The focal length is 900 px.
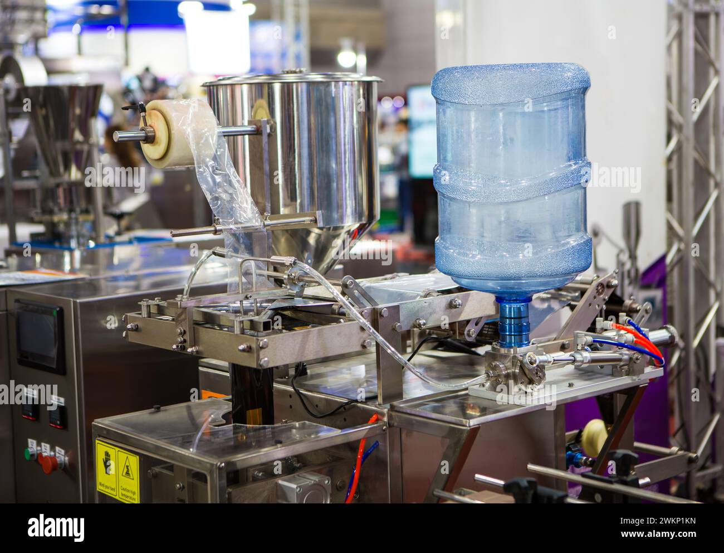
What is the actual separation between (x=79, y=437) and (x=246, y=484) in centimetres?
108

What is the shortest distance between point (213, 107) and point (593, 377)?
1.10 m

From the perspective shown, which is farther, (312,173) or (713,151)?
(713,151)

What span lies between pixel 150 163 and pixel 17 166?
113 inches

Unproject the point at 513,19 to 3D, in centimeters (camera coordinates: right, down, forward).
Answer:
(67, -113, 398)

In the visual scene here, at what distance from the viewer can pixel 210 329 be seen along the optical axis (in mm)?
1832

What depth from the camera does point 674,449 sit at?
8.16 feet

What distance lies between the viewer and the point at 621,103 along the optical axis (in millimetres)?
4023

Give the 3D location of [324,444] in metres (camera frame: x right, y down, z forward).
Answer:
(-0.08, 0.34, 1.80)

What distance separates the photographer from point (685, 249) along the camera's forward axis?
421 cm

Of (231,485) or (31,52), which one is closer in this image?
(231,485)

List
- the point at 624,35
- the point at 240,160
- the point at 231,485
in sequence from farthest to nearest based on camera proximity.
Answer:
the point at 624,35
the point at 240,160
the point at 231,485

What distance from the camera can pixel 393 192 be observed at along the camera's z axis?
14.6 metres

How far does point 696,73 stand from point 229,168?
120 inches

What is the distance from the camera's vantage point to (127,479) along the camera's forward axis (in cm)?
192

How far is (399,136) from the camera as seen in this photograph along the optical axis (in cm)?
1462

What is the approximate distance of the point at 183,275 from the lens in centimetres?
306

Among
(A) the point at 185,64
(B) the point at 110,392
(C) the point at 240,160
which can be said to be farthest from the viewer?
(A) the point at 185,64

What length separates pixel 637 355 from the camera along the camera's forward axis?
2.08 m

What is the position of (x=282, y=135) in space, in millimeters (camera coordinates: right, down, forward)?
(-188, -332, 2113)

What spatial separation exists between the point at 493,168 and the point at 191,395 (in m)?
1.38

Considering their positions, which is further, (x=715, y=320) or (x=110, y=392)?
(x=715, y=320)

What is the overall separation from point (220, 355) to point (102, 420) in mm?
385
